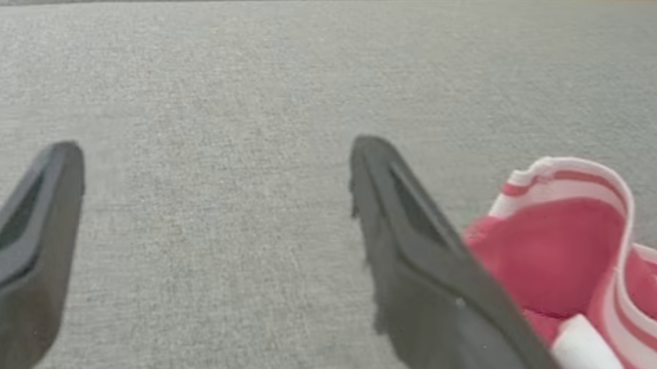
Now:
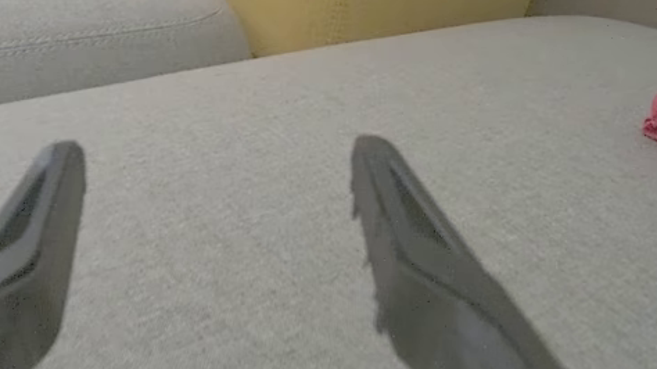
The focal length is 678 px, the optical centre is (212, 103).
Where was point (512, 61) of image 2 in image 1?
out of view
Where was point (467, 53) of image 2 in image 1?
out of view
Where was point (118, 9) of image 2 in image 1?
out of view
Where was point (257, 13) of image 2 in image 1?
out of view
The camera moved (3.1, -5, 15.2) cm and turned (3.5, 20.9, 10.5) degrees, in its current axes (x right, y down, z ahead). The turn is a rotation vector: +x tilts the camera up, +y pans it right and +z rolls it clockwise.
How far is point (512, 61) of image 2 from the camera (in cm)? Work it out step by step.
Match in image 1: out of view, so can't triangulate
Depth ≈ 43.5 cm
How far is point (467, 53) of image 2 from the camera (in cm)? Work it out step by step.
Match in image 1: out of view, so can't triangulate
Depth ≈ 44.4 cm
